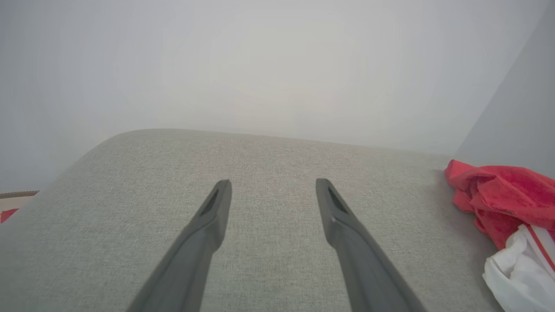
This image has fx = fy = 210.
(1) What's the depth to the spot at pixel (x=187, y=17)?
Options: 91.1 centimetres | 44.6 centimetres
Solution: 44.6 centimetres
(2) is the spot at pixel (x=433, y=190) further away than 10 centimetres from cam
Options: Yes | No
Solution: Yes
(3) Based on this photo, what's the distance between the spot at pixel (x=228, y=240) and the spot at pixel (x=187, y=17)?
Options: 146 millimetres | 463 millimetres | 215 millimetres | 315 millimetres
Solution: 463 millimetres
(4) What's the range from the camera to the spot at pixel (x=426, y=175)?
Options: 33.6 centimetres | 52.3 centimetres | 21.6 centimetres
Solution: 33.6 centimetres
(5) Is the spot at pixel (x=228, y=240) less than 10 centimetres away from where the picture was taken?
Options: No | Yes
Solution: No
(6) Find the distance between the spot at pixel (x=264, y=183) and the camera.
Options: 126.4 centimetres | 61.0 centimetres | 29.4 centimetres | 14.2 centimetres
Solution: 29.4 centimetres
